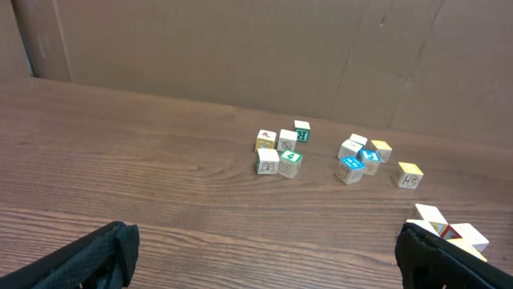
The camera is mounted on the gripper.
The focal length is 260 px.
Operator: If the image were rotated 180 degrees in its own plane, which side of the teal-marked cube @ (301, 125) would the yellow-faced cube @ (406, 177) be on, left or right?
[1] right
[2] left
Robot: [2] left
Operator: Measuring x from the photo's centre, increasing to the right, is the yellow-faced cube @ (406, 177)'s horizontal error negative or positive?
[1] negative
[2] positive
Robot: [2] positive
